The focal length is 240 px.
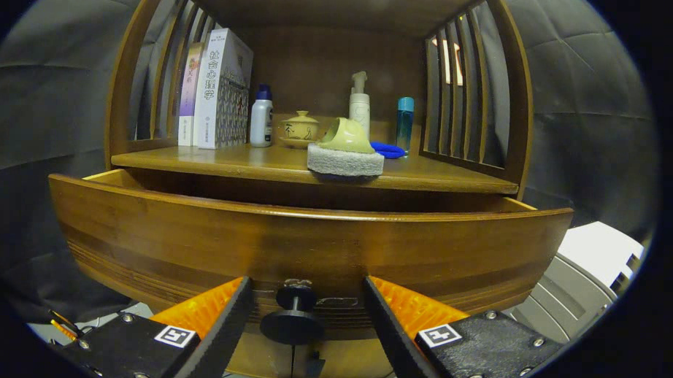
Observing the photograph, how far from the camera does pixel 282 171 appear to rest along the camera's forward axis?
0.226 m

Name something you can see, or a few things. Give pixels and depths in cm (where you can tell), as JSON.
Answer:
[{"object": "small lidded teapot", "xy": [301, 129], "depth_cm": 42.3}, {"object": "blue cap", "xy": [263, 92], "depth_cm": 39.7}, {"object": "slim teal bottle", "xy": [404, 121], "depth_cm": 46.3}, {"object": "blue cloth", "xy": [387, 149], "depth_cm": 41.0}, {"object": "drawer", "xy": [301, 241], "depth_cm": 13.8}, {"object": "table", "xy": [242, 162]}]

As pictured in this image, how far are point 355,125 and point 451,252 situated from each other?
160 mm

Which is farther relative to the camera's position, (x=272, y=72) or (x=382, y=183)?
(x=272, y=72)

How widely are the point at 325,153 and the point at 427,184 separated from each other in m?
0.112

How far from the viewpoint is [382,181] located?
0.233 m

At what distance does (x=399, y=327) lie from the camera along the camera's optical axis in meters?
0.086

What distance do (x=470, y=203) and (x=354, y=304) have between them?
0.762ft

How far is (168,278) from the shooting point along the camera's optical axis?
0.141 meters

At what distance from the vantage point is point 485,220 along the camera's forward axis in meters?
0.143

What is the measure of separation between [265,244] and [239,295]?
0.040 meters

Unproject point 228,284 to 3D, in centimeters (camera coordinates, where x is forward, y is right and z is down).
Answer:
(12.7, -6.5, 7.0)

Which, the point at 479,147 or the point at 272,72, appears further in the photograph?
the point at 272,72

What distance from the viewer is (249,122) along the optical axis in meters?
0.492

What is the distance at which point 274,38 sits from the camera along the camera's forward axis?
0.469 metres

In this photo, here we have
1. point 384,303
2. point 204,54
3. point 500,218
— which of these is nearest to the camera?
point 384,303

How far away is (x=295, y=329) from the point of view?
0.110 metres

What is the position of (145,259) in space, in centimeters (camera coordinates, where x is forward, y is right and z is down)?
(13.6, -14.7, 6.7)
